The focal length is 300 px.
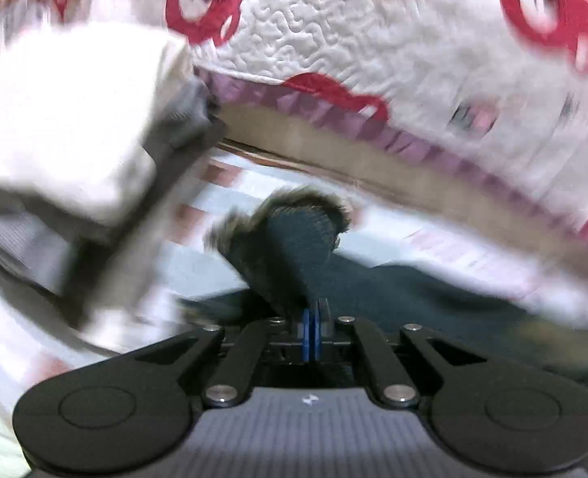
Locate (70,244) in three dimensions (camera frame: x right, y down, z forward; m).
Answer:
(-0.183, 0.005, 0.200)

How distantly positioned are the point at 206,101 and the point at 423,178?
384 mm

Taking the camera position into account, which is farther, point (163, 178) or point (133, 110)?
point (163, 178)

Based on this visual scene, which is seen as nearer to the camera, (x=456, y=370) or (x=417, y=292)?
(x=456, y=370)

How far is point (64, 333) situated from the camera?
259 mm

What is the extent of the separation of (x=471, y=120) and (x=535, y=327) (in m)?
0.34

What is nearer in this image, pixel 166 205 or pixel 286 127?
pixel 166 205

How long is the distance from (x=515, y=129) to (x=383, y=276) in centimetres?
34.4

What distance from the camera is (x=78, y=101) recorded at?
20.4cm

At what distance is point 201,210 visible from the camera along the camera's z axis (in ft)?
1.44

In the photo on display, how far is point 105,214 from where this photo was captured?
0.634 ft

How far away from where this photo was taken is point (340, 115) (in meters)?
0.47

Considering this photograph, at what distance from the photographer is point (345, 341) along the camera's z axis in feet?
0.32

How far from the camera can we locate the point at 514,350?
0.30 metres

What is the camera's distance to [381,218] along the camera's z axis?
19.76 inches

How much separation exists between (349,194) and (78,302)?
45.0 centimetres

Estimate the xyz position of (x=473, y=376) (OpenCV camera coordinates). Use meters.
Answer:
(0.043, 0.034, 0.059)
